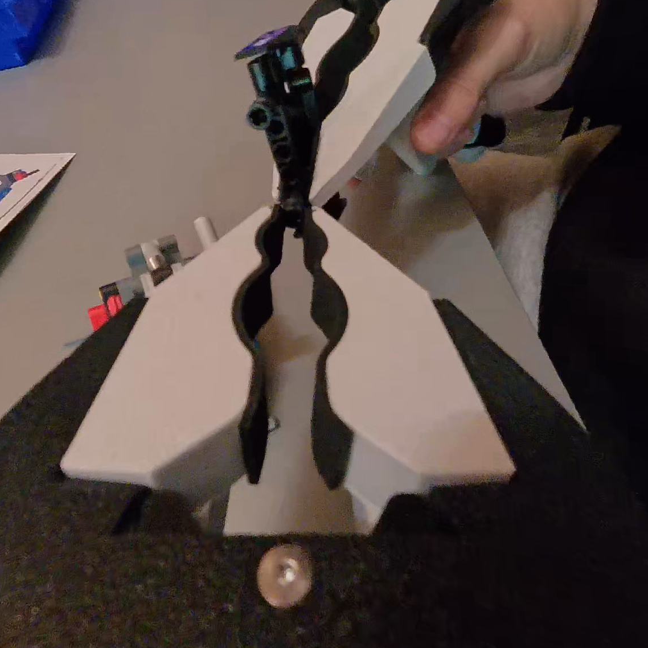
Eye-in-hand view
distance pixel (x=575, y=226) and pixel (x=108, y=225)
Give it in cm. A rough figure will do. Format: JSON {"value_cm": 27}
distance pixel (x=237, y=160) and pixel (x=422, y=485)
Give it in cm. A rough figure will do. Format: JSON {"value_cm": 26}
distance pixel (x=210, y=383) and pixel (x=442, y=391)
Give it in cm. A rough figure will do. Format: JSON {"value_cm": 4}
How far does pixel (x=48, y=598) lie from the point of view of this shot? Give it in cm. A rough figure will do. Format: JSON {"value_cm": 5}
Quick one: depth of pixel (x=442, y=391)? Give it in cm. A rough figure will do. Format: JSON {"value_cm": 8}
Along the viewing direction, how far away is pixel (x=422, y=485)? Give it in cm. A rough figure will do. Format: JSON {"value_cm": 7}
